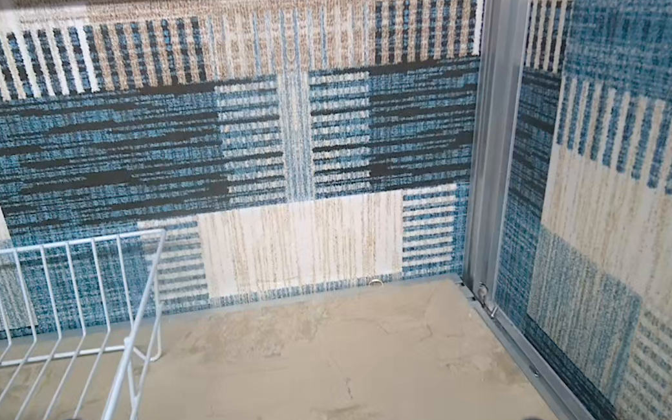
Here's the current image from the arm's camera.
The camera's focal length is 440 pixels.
Find the distance between point (410, 224) and the camera. [cm] No need to be exact.
57 cm
I'd like the distance from the camera to point (376, 305). [cm] No need to be exact.
52 cm
What's the depth of point (659, 386) in this frame? [cm] No need to be exact.
37 cm
how far apart point (601, 301) and point (376, 305)
[cm] No need to be exact.
22 cm
I want to know how far point (75, 77) is from the camera. [cm] No need to be exact.
43 cm
what's the real distance point (659, 386) to point (259, 229)
[cm] No need to be exact.
40 cm
Tell me the distance from the camera to point (601, 301). [cm] No need to be exact.
42 cm
Give me the direct distance from point (75, 77) to point (504, 169). [cm] No need to be exact.
48 cm
